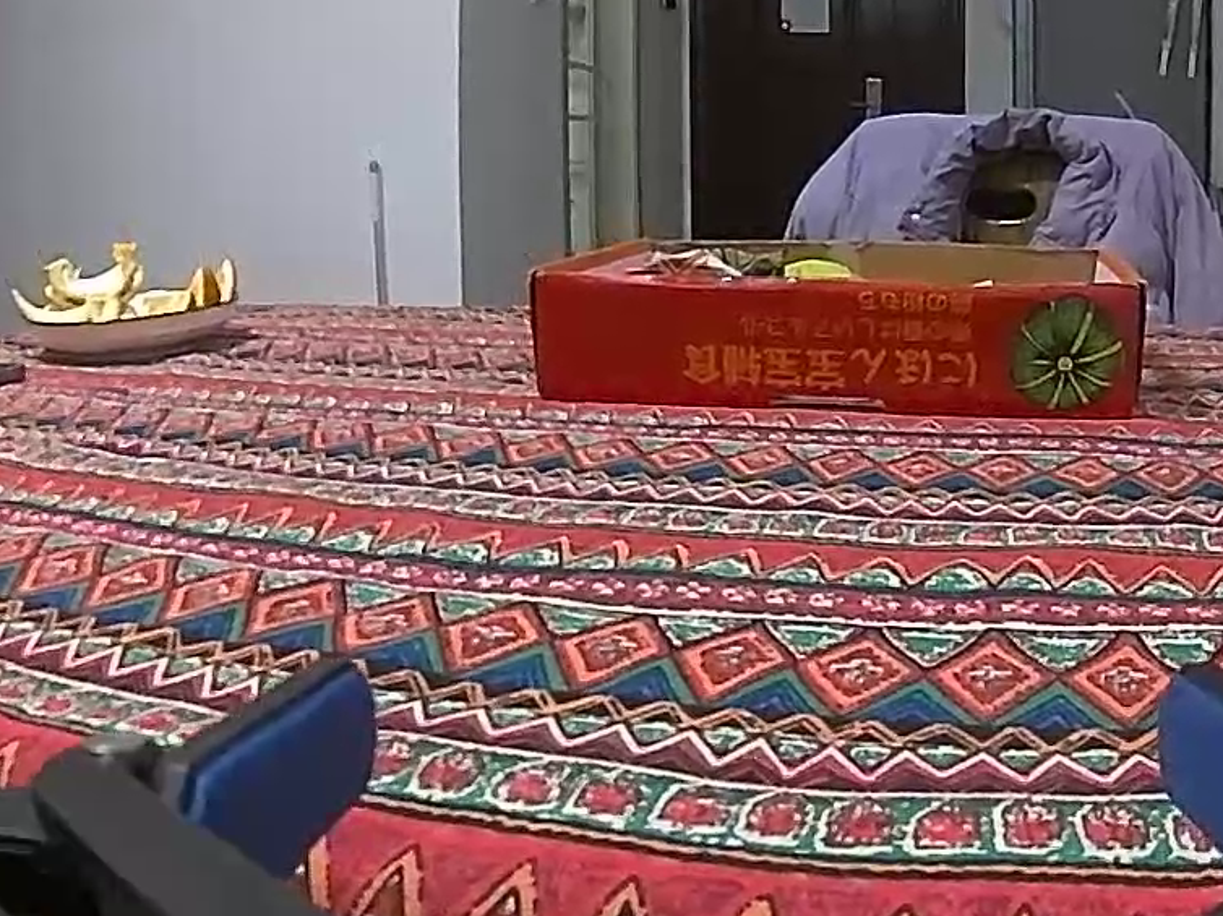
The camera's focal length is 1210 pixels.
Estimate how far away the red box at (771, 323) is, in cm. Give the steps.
Actual span ≈ 32.0 cm
Edges: (533, 316), (1141, 334)
Apparent span = √((1141 − 533)² + (334 − 316)²) = 608 px
Distance = focal length × actual span ÷ apparent span = 1210 × 32.0 ÷ 608 = 63.7 cm
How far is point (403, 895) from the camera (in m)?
0.213
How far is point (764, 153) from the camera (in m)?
5.113
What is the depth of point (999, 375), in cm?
60.7
